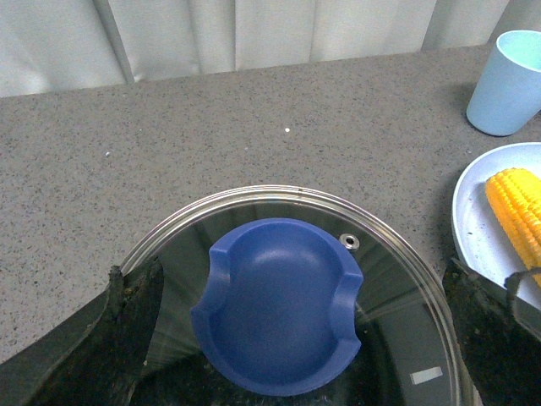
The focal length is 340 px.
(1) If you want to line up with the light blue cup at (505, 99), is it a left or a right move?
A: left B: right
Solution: B
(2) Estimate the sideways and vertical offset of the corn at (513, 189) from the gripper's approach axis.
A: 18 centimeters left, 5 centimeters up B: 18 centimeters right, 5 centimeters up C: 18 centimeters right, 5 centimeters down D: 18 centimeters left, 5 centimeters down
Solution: C
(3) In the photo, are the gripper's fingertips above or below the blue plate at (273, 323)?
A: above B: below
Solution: A
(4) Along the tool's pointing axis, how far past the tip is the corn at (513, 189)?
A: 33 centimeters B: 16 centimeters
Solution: B
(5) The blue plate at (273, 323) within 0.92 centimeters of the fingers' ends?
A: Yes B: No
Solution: B
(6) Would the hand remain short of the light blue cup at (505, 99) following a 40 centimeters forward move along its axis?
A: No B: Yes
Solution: A
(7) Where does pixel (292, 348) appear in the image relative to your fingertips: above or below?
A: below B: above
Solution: A
